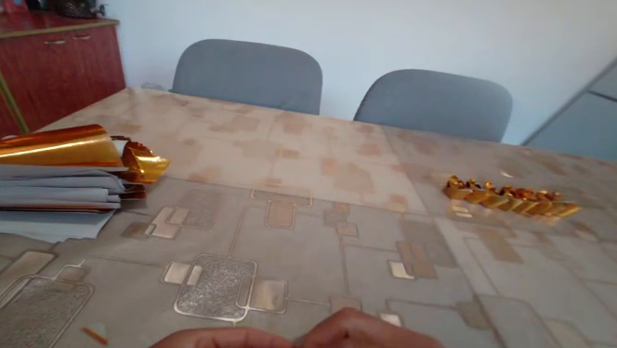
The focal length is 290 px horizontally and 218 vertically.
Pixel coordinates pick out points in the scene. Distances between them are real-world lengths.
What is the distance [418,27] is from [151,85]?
1.462 metres

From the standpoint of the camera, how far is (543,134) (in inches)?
67.60

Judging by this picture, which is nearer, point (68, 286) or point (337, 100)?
point (68, 286)

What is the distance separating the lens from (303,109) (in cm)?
79.7

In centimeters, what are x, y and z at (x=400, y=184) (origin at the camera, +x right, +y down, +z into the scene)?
(15.4, 2.1, 52.8)

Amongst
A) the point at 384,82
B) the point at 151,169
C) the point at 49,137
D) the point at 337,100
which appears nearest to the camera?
the point at 49,137

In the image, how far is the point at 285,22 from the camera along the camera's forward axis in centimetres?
128.6

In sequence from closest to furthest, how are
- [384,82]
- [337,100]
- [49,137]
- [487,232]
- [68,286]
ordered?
[68,286] → [49,137] → [487,232] → [384,82] → [337,100]

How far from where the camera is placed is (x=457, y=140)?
0.797 meters

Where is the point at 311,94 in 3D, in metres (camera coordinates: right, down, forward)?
(0.005, -0.296, 0.805)

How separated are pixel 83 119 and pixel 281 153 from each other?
38.1 centimetres

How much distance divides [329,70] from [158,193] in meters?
1.358

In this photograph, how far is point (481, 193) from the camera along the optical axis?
1.699 feet

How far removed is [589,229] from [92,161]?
0.751m

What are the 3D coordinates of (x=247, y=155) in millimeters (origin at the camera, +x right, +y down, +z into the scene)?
(-109, -45, 501)

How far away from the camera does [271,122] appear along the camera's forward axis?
0.649 m

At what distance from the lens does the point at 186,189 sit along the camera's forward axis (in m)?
0.393

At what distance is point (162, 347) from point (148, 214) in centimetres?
20.4

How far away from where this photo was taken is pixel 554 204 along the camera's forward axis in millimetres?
527

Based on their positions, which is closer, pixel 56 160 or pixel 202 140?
pixel 56 160

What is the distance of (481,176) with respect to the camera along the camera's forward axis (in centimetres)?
62.4

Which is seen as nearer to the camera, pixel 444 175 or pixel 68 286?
pixel 68 286

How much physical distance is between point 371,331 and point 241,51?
2.527ft
